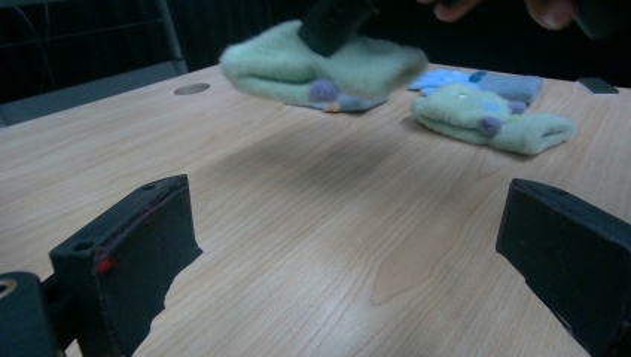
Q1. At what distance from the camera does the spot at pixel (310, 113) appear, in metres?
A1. About 0.341 metres.

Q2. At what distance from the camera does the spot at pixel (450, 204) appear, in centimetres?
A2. About 20.3 centimetres.

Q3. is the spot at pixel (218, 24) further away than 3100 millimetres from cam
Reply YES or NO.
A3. NO.

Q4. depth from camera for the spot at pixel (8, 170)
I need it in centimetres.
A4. About 29.1 centimetres.

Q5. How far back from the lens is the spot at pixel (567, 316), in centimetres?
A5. About 6.9 centimetres.

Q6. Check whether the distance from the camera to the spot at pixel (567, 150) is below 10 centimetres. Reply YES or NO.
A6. NO.

